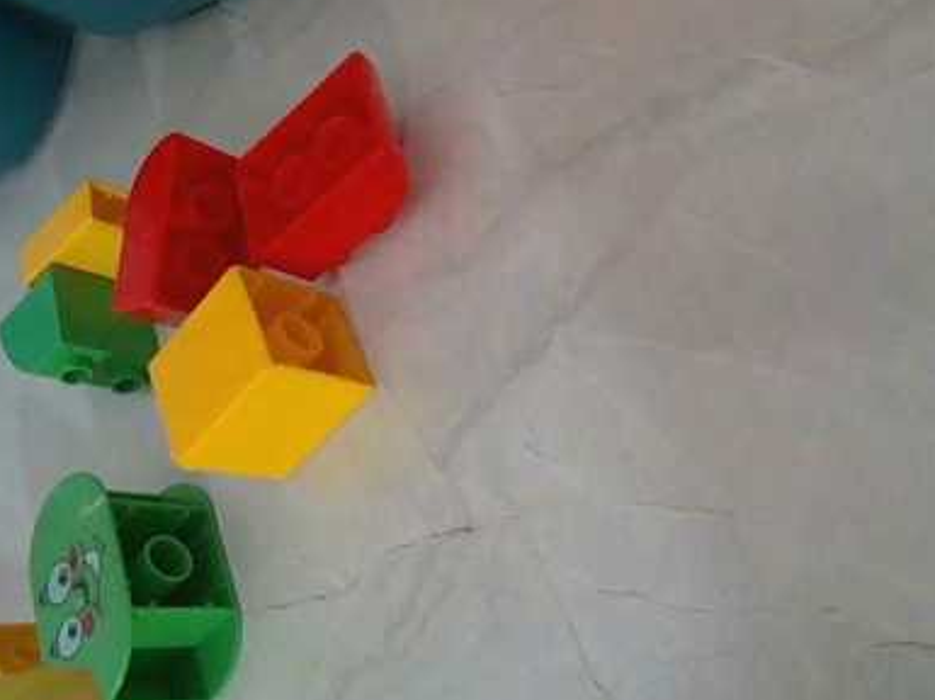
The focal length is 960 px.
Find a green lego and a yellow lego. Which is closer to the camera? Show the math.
Green lego: at (64, 331), depth ≈ 26.7 cm
Yellow lego: at (263, 373), depth ≈ 20.8 cm
Depths: 20.8 < 26.7
Closer: yellow lego
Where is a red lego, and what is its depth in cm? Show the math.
Pixel: (324, 181)
Opposite edges: (277, 124), (378, 232)
Apparent size = √((378 - 277)² + (232 - 124)²) = 148 px
Physical size ≈ 3.7 cm
Depth = focal length · physical size / apparent size = 960 · 3.7 / 148 = 24.0 cm
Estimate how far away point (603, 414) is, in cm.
19.1
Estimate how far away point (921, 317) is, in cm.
15.8
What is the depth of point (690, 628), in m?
0.171
